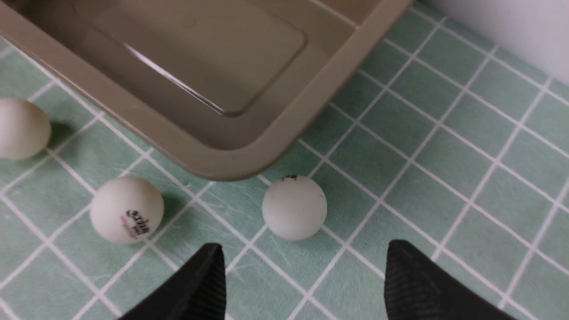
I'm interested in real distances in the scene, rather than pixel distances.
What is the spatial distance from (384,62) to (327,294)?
0.198m

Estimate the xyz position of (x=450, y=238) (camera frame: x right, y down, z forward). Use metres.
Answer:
(0.106, 0.048, 0.272)

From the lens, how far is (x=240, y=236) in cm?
26.4

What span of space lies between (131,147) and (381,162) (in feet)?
0.594

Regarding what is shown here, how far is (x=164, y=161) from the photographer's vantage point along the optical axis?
28.6cm

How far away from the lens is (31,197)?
0.269m

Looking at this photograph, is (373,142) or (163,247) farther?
(373,142)

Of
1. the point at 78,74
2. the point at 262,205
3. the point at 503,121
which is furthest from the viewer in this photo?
the point at 503,121

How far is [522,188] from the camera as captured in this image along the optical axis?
0.957ft

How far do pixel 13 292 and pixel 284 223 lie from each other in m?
0.167

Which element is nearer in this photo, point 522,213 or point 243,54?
point 522,213

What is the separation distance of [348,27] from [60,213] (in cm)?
26.4

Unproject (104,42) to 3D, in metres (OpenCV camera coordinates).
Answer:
(-0.154, -0.102, 0.331)

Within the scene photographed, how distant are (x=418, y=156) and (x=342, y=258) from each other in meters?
0.098

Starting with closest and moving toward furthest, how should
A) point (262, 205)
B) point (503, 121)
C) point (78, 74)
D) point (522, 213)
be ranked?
point (78, 74)
point (262, 205)
point (522, 213)
point (503, 121)

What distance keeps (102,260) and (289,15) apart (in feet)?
0.812

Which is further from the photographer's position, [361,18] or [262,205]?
[361,18]

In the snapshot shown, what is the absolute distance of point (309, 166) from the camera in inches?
11.46

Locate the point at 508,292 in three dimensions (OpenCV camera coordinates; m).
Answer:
(0.137, 0.080, 0.258)

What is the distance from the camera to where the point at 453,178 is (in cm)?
29.3

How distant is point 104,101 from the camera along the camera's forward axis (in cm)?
20.3

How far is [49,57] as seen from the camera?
213 millimetres

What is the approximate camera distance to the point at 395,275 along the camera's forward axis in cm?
10.9
